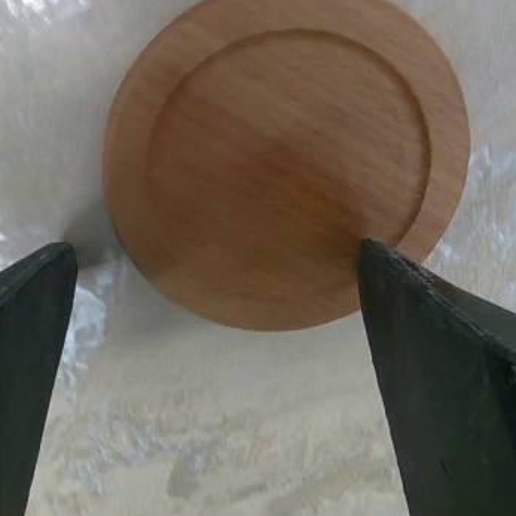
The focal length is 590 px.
To pick up the orange coaster seen at [287, 127], how wide is it across? Measure in meters. Number only.
Answer:
0.090
So how far away from us is the orange coaster seen at [287, 127] in this picture? Measure in meters. Number only.
Answer:
0.139
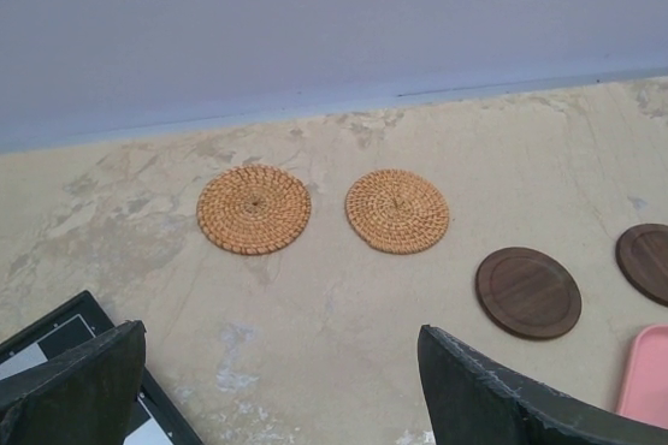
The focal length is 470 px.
To pick up the dark brown coaster seen at [527, 292], how wide is it across? Measure in meters. Number only.
Answer:
0.090
So how far away from us is the pink plastic tray seen at [652, 389] in this picture? Measure in meters. Number only.
Answer:
0.361
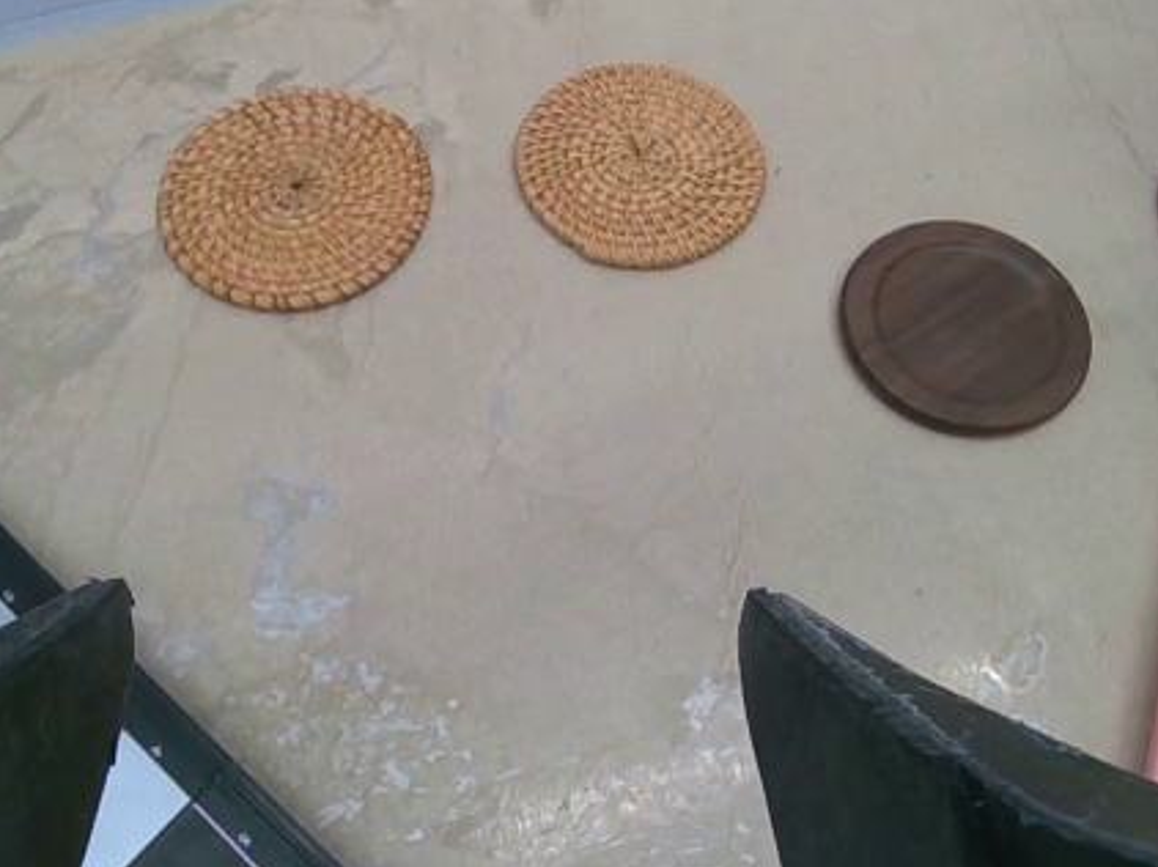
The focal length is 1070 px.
To pick up the woven coaster seen at [294, 198], how wide is it across? Measure in meters. Number only.
Answer:
0.106
So how far away from us is the woven coaster seen at [294, 198] in this picture? Measure in meters. Number only.
Answer:
0.419
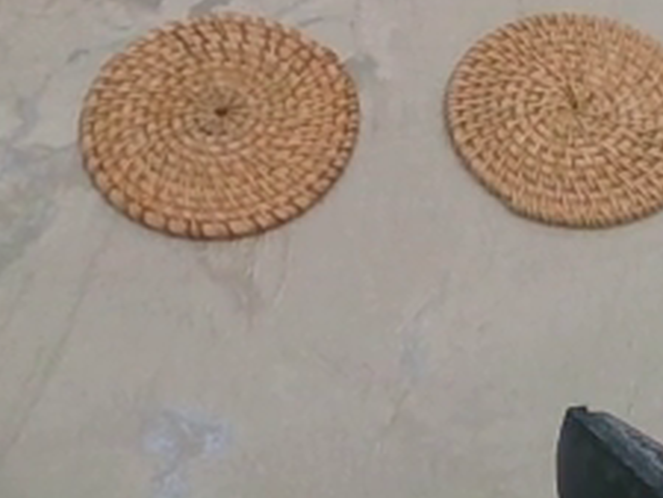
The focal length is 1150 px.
So how far away from us is the orange coaster seen at [222, 116] in this picture? Measure in meters. Number only.
Answer:
0.444
